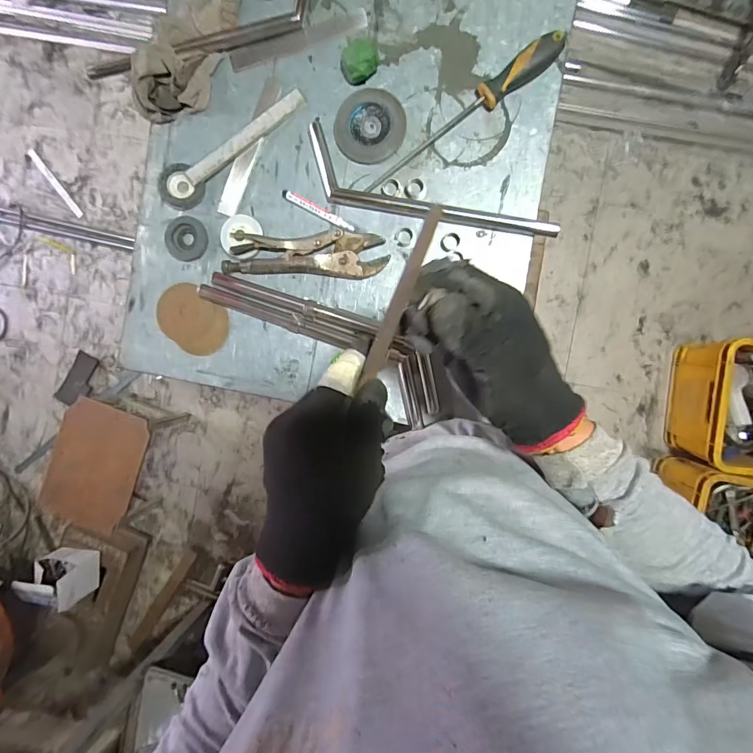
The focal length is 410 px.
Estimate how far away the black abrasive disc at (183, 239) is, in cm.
57.5
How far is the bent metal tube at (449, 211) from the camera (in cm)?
54.1
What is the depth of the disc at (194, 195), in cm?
56.8
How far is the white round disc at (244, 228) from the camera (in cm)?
56.5
